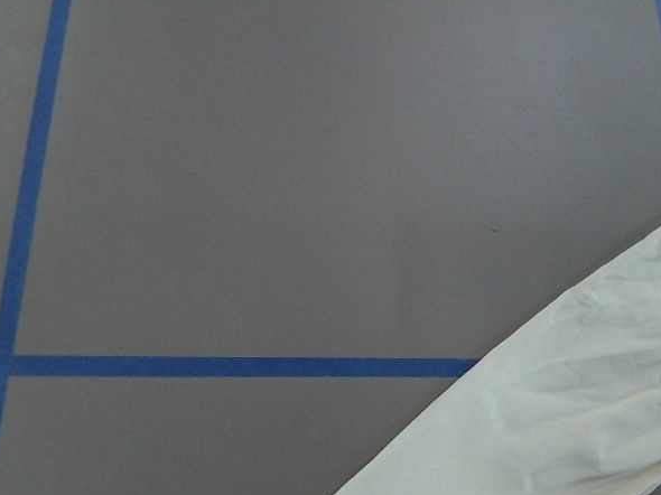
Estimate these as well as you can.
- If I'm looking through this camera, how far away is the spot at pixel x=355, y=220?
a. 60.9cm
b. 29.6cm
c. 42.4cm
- b
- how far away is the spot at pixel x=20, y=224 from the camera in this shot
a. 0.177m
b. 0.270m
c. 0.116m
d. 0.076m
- b
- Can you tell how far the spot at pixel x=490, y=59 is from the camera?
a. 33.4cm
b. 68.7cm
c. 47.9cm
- a
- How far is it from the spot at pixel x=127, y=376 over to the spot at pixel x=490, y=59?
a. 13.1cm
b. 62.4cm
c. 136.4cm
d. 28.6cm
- d
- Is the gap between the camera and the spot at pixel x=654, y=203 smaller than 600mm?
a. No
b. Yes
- b
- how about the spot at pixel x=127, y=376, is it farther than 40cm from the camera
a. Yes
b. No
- b
